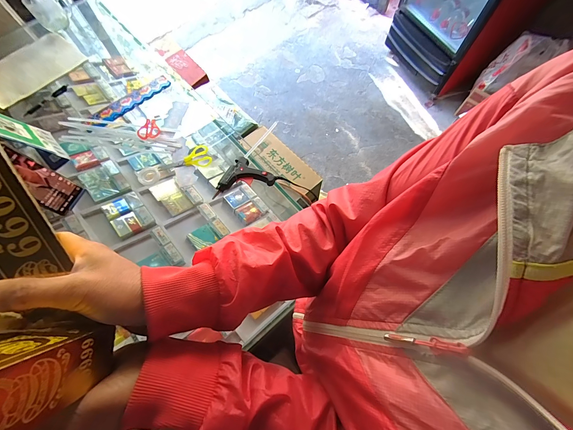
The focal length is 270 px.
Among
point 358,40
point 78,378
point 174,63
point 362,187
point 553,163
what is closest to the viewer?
point 553,163

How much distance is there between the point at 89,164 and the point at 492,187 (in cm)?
88.7

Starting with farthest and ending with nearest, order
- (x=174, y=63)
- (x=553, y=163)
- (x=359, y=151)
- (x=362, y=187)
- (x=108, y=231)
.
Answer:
(x=359, y=151) > (x=174, y=63) > (x=108, y=231) > (x=362, y=187) > (x=553, y=163)

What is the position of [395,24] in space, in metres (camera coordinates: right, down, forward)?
(0.675, -1.180, 1.639)

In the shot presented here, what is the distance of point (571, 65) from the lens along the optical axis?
15.6 centimetres

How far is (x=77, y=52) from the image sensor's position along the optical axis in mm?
729

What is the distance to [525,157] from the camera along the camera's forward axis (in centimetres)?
15.0

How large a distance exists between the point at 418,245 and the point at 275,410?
0.185 metres

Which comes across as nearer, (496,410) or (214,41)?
(496,410)

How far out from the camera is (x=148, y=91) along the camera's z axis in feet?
2.315

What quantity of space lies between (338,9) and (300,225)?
2.300 meters

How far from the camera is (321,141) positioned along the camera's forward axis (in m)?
1.620

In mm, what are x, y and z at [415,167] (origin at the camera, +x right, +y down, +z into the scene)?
(118, -43, 244)

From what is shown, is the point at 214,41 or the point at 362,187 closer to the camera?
the point at 362,187

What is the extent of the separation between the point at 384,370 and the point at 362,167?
4.773 feet

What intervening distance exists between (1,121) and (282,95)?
4.694 ft

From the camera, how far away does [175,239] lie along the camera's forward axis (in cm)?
68.6

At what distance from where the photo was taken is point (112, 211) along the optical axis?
678mm

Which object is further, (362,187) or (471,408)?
(362,187)

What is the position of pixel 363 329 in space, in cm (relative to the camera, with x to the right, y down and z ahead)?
(6.9, 10.2, 23.7)

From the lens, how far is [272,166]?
88.8cm

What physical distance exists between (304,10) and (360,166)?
1314 mm

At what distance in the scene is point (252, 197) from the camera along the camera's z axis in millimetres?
798
